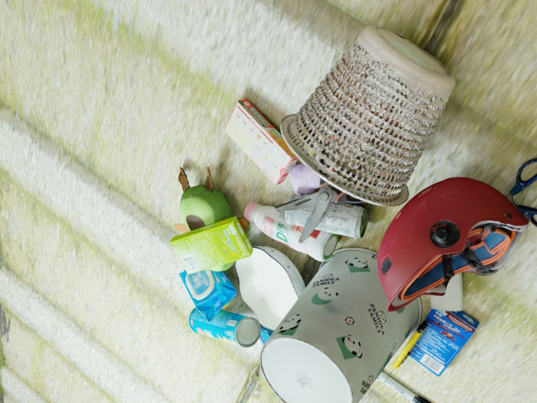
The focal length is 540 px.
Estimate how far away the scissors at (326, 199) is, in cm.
95.3
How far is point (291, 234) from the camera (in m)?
1.035
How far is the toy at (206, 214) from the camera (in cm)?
115.9
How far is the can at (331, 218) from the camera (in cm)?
99.8
